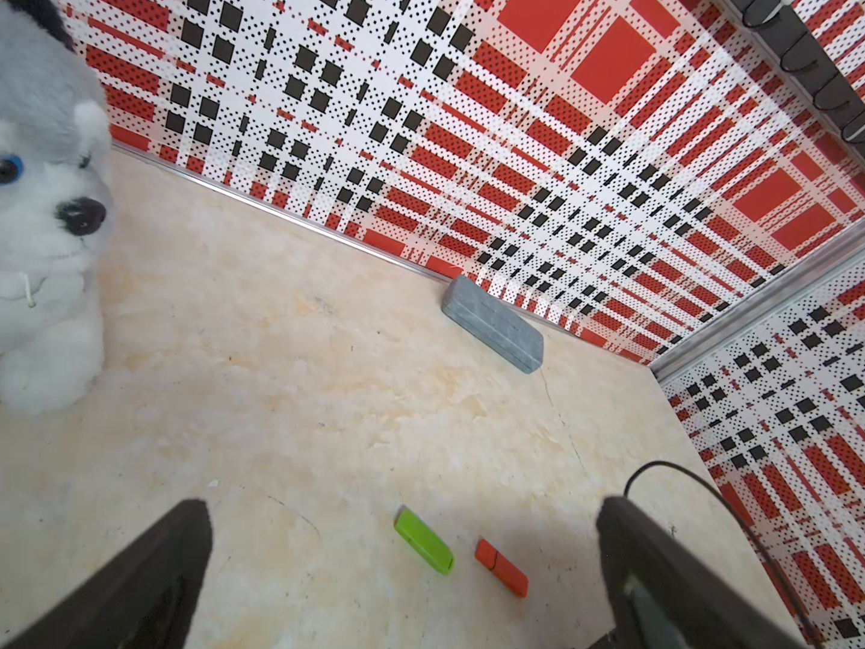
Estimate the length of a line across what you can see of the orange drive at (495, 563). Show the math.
Physical size ≈ 5.8 cm
Edge pixels: (477, 547), (527, 591)
Size in the image = √((527 − 477)² + (591 − 547)²) = 67 px
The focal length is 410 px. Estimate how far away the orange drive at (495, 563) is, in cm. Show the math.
Distance from the camera = focal length × physical size / size in the image = 410 × 5.8 / 67 = 35.5 cm
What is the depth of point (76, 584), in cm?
23.1
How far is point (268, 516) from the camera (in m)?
0.303
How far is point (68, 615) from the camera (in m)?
0.062
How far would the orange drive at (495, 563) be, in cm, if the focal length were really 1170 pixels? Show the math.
Distance from the camera = focal length × physical size / size in the image = 1170 × 5.8 / 67 = 101.3 cm
